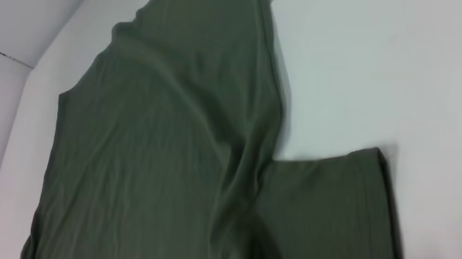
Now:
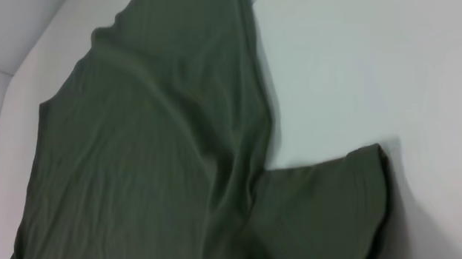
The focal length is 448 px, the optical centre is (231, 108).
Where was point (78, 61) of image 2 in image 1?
[98, 54]
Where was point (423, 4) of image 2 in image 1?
[430, 6]
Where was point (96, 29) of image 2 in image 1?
[117, 24]
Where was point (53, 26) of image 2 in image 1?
[74, 21]
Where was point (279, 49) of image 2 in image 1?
[293, 46]
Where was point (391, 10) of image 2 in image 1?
[400, 11]
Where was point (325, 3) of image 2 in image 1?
[338, 3]
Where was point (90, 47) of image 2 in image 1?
[111, 41]
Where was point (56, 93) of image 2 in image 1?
[76, 84]
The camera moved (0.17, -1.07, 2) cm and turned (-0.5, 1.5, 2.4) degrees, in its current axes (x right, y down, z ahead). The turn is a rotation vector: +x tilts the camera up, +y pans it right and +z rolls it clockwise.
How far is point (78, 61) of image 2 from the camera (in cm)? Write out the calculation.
Match in image 1: (98, 54)
Lens distortion: small
Corrected for the turn = (98, 54) rotated by (0.5, -1.5, -2.4) degrees = (83, 55)
Disparity in y = 55 − 61 = -6 px, too small to triangulate
Estimated depth ≈ 79.5 cm
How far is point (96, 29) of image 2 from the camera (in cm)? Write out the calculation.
Match in image 1: (117, 24)
Lens distortion: small
Corrected for the turn = (117, 24) rotated by (0.5, -1.5, -2.4) degrees = (101, 24)
Disparity in x = 101 − 96 = 5 px, too small to triangulate
Estimated depth ≈ 78.6 cm
